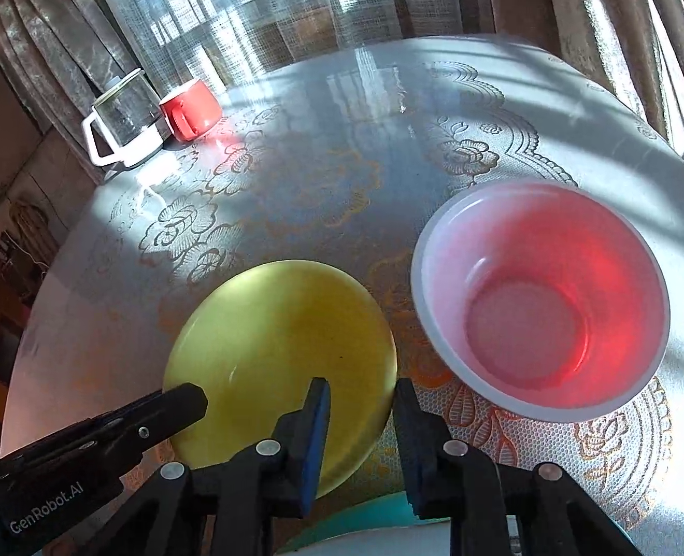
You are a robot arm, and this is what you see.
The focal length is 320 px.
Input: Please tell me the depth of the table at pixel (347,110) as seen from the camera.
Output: 339 mm
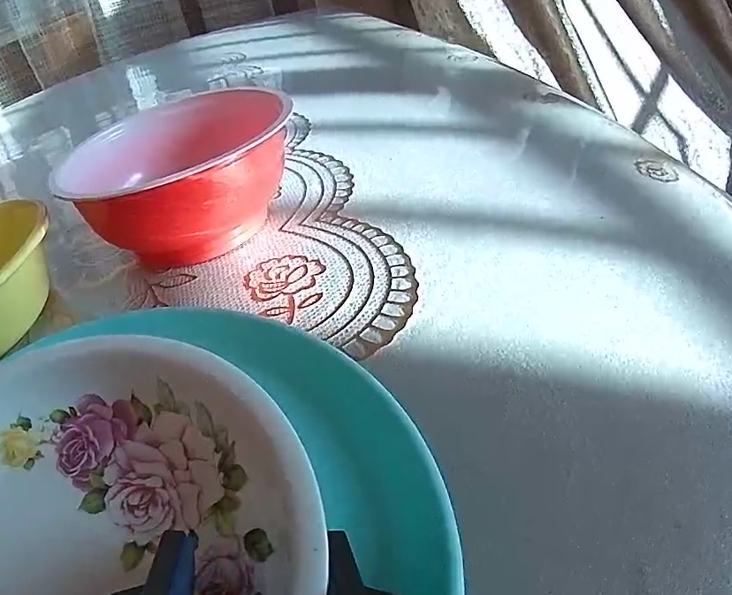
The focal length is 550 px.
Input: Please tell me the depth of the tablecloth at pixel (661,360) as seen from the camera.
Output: 172 mm
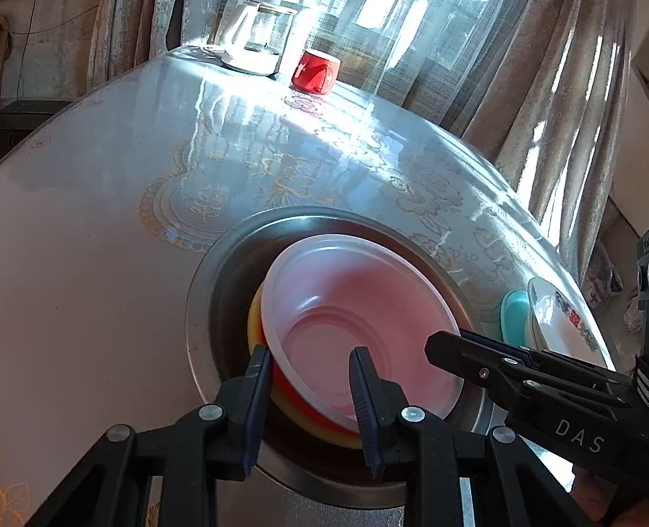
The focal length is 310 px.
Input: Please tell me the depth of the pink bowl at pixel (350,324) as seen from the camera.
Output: 197 mm
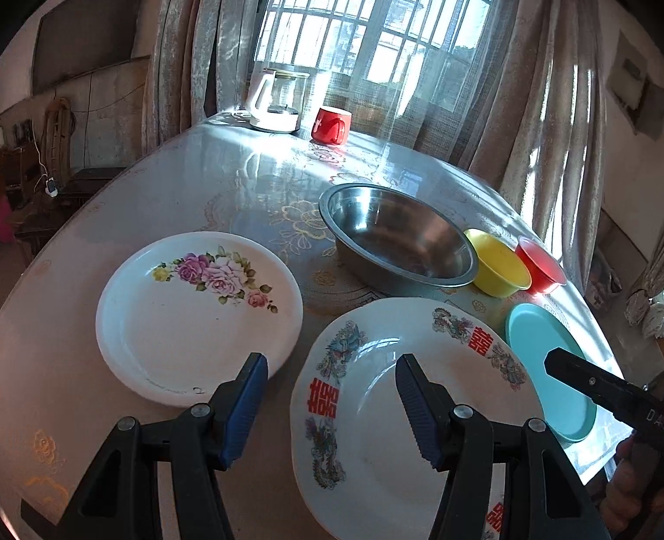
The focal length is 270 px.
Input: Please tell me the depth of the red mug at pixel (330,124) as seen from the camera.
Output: 557 mm
